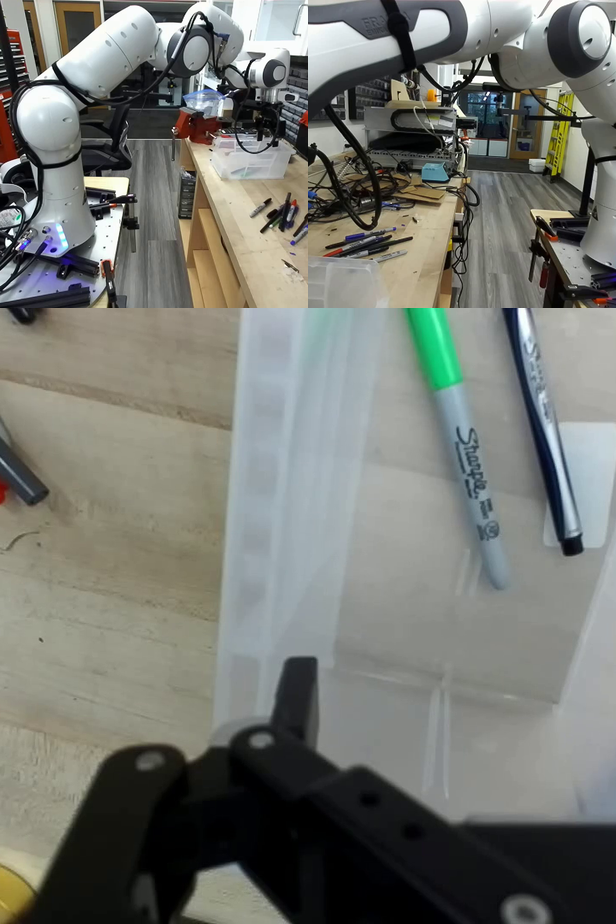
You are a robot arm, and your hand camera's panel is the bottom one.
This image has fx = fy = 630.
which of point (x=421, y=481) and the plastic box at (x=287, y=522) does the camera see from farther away point (x=421, y=481)
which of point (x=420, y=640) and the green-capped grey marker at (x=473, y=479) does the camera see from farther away point (x=420, y=640)
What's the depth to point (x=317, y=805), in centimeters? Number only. 9.0
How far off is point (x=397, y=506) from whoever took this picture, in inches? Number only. 10.6
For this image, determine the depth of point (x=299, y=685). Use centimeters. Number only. 13.8
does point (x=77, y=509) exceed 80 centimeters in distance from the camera no
